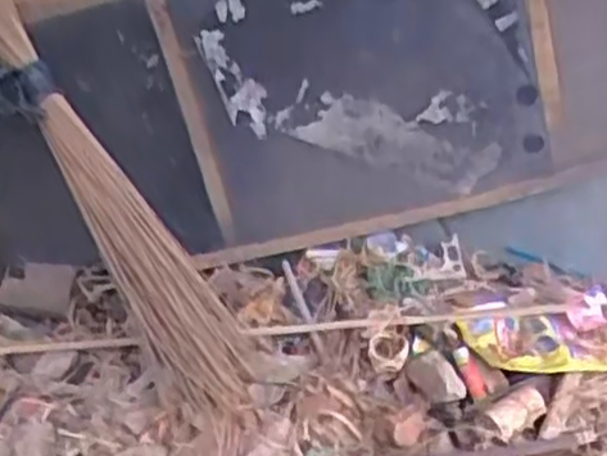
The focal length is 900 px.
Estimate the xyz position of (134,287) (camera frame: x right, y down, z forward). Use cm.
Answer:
(-18.9, 6.6, 101.0)

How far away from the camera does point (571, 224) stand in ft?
4.09

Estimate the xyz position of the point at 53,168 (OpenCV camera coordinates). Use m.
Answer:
(-0.300, -0.071, 1.083)

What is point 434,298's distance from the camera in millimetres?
1151

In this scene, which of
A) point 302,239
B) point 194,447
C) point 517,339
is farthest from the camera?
point 302,239

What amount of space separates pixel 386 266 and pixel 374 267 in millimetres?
18

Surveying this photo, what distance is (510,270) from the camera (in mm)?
1214

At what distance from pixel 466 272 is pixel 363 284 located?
0.15 metres

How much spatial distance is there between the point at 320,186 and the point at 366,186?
0.197ft

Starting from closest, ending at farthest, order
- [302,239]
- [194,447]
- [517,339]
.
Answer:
[194,447] → [517,339] → [302,239]

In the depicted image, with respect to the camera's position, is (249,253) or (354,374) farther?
(249,253)

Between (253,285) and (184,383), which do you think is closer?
(184,383)

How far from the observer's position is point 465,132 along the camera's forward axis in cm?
113.4

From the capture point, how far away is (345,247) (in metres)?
1.18

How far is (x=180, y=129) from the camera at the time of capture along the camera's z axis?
1.14m

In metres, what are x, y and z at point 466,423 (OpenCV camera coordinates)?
(0.177, 0.211, 0.984)

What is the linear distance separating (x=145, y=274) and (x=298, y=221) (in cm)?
24.8

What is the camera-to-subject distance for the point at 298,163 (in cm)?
115.6

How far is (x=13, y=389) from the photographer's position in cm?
108.9

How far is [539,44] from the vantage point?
3.570 feet

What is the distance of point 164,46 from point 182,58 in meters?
0.03

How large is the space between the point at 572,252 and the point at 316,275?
15.56 inches

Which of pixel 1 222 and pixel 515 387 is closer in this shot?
pixel 515 387
